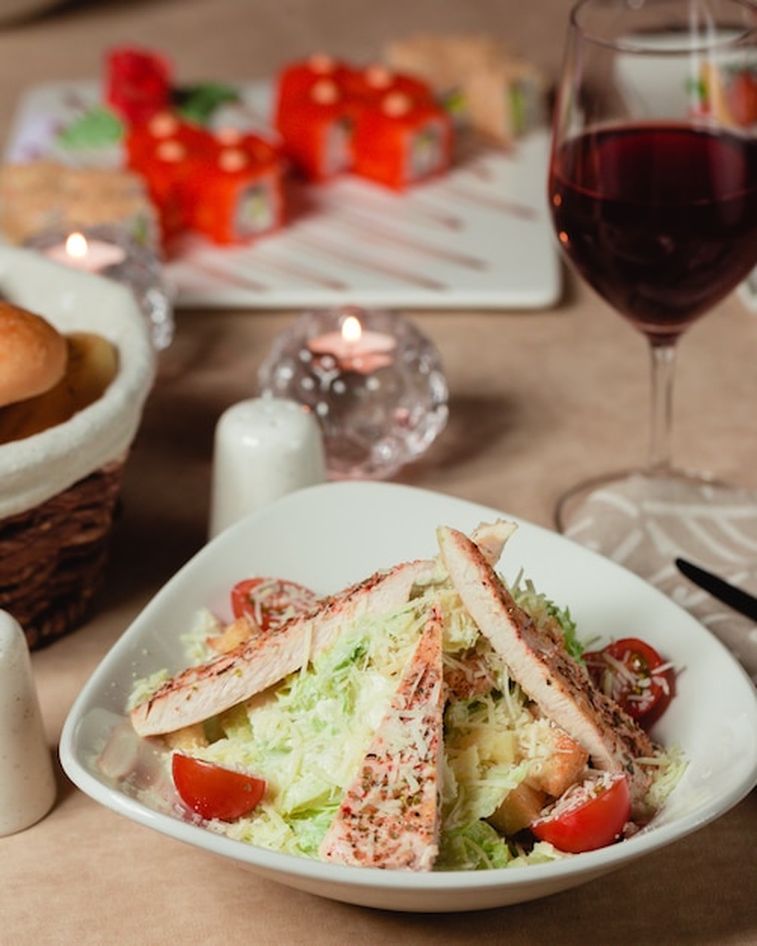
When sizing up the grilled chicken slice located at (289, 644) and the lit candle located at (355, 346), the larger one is the grilled chicken slice.
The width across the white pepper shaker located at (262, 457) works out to 0.041 m.
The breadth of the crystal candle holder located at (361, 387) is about 0.077 m.
